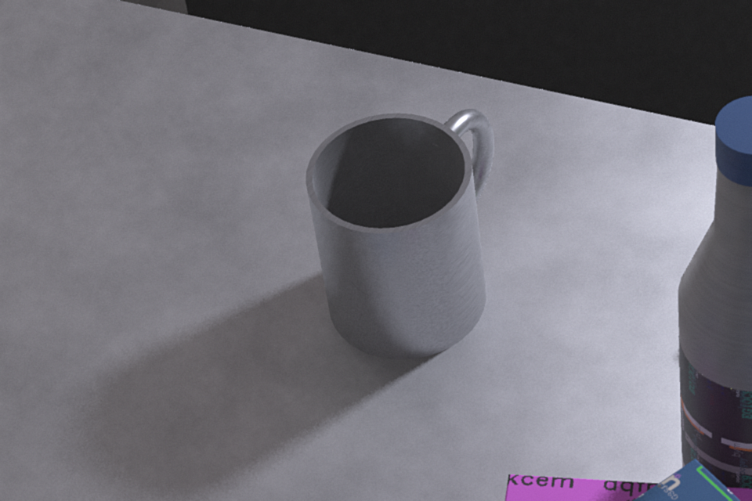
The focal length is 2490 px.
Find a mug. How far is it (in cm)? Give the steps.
Position in the image: (412, 264)
Edges: (397, 113), (411, 358)
Size in pixels = √((411 - 397)² + (358 - 113)²) = 245 px
Physical size ≈ 11.3 cm
Depth = focal length × physical size / size in pixels = 2490 × 11.3 / 245 = 114.8 cm
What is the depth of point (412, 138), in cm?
113.7
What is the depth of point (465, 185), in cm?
109.6
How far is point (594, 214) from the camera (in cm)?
119.3
